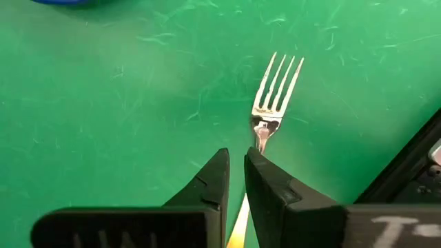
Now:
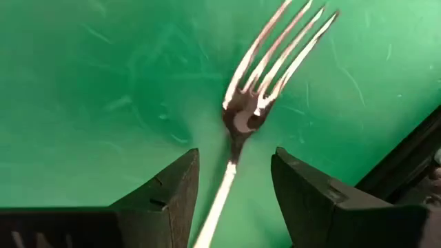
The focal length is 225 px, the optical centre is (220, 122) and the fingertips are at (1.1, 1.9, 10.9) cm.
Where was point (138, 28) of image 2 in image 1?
[204, 75]
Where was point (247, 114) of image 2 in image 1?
[266, 122]
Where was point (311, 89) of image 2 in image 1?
[310, 106]
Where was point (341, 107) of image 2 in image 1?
[338, 118]
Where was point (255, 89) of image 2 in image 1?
[269, 107]
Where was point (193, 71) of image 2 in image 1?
[233, 97]
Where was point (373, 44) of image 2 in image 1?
[351, 74]
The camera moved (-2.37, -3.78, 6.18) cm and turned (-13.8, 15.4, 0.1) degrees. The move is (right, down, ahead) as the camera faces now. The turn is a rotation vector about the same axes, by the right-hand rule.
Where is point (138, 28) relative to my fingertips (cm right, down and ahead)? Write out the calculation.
Same point in image 1: (204, 75)
Lens distortion: small, but the point shifts too little to triangulate reliably
Estimated depth ≈ 8.9 cm
Right of the camera = (x − centre x) × depth ÷ focal length = (138 − 220) × 8.9 ÷ 225 = -3.2 cm
Down from the camera = (y − centre y) × depth ÷ focal length = (28 − 122) × 8.9 ÷ 225 = -3.7 cm
From the fingertips = (right, down, depth) − fingertips = (-3.2, -3.7, 8.9) − (1.1, 1.9, 10.9) = (-4.3, -5.6, -2.0) cm
Between the fingers? no
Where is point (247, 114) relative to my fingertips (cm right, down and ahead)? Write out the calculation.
Same point in image 1: (266, 122)
Lens distortion: small
Without the rotation = (266, 122) rotated by (13.8, -15.4, -0.1) degrees = (205, 67)
Shift in y = 67 − 114 = -47 px
Pixels from centre = 67 − 122 = -55 px
Depth = (focal length × move down − pixels from centre × move ahead) ÷ shift = (225 × (-3.78) − (-55) × 6.18) ÷ (-47) = (-850.5 − (-339.9)) ÷ (-47) = -510.6 ÷ (-47) = 10.9 cm
Right of the camera = (x − centre x) × depth ÷ focal length = (247 − 220) × 10.9 ÷ 225 = 1.3 cm
Down from the camera = (y − centre y) × depth ÷ focal length = (114 − 122) × 10.9 ÷ 225 = -0.4 cm
From the fingertips = (right, down, depth) − fingertips = (1.3, -0.4, 10.9) − (1.1, 1.9, 10.9) = (0.2, -2.3, 0.0) cm
Between the fingers? no
